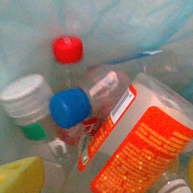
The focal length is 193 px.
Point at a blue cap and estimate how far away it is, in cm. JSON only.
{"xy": [69, 107], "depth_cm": 14.5}
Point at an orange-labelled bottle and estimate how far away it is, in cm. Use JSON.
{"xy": [146, 156], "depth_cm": 12.0}
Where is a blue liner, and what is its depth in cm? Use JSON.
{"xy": [190, 19], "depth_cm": 20.6}
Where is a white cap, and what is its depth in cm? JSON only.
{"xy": [26, 95], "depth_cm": 14.8}
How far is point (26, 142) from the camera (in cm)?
17.5
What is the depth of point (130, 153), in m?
0.122
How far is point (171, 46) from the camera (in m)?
0.254
